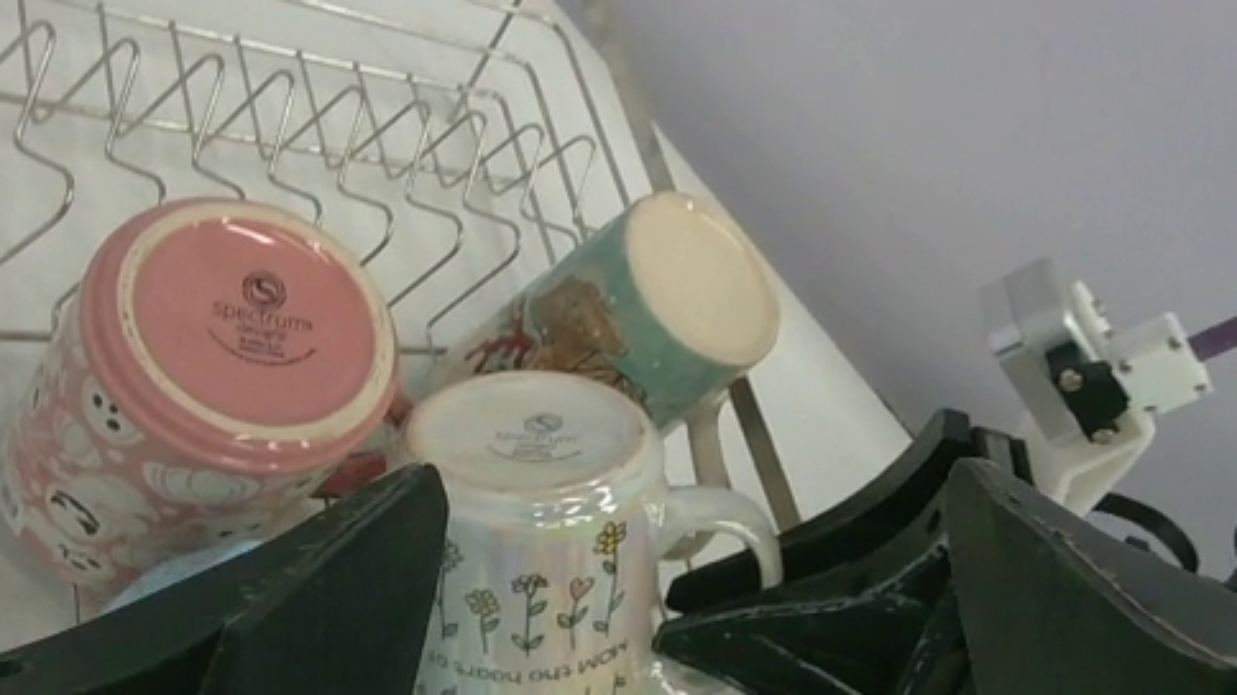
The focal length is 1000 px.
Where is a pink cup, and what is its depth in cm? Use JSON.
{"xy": [221, 364], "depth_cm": 25.8}
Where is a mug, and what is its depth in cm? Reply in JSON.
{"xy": [537, 678], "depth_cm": 29.9}
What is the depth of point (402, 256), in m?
0.500
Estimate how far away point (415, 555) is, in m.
0.133
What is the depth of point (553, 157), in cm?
59.5
